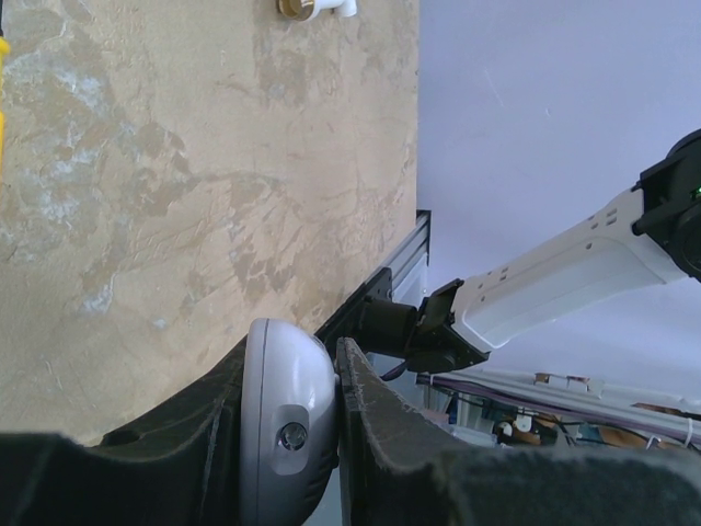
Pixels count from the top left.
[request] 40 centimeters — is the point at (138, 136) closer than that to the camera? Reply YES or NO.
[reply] YES.
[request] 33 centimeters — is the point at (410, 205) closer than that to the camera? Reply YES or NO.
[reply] NO.
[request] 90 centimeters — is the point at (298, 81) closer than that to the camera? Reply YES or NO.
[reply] YES.
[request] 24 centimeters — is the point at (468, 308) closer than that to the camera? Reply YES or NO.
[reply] NO.
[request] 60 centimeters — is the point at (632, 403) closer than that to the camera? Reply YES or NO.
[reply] NO.
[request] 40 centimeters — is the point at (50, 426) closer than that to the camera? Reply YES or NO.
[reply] YES.
